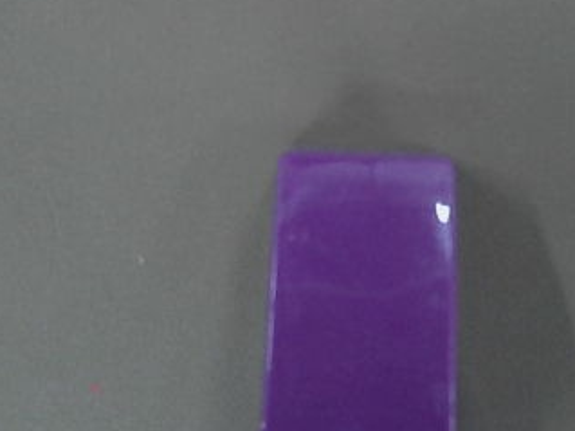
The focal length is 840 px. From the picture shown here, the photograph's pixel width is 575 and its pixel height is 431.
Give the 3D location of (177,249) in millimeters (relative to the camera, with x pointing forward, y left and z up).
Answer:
(173, 22, -7)

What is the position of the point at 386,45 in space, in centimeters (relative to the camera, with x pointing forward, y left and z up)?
(16.4, -2.0, 3.4)

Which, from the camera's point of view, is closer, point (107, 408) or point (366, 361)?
point (366, 361)

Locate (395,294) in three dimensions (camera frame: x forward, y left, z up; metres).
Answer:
(0.141, -0.018, -0.013)

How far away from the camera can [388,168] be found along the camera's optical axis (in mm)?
144

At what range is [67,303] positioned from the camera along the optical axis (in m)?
0.177

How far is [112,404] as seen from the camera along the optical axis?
0.179 meters

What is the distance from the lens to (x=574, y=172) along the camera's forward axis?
0.164m

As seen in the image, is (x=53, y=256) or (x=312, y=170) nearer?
(x=312, y=170)

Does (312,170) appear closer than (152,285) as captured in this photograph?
Yes

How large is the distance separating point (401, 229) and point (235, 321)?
0.048 meters

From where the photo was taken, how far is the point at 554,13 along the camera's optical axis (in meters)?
0.160

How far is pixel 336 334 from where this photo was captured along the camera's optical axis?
0.142 meters

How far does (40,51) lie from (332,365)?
87 mm

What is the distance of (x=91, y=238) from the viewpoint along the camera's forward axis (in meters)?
0.175

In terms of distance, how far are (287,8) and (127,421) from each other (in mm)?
91

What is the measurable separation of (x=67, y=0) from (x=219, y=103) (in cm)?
3.7

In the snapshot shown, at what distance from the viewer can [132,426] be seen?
17.9cm

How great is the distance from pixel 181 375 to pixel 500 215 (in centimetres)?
7.3

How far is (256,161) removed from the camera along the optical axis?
0.555 feet

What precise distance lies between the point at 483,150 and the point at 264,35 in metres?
0.050
